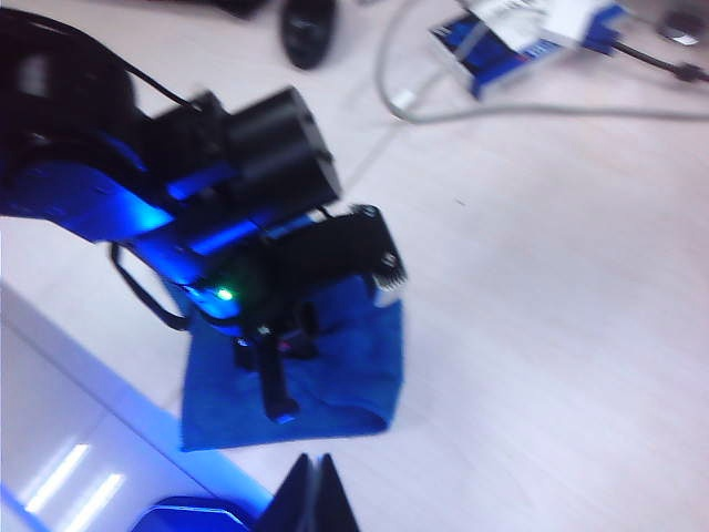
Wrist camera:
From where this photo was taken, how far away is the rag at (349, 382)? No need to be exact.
38 cm
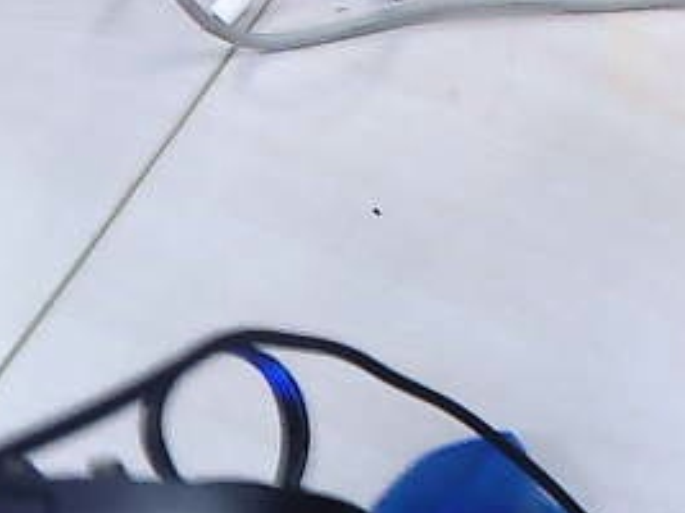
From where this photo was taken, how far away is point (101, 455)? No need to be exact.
45 cm
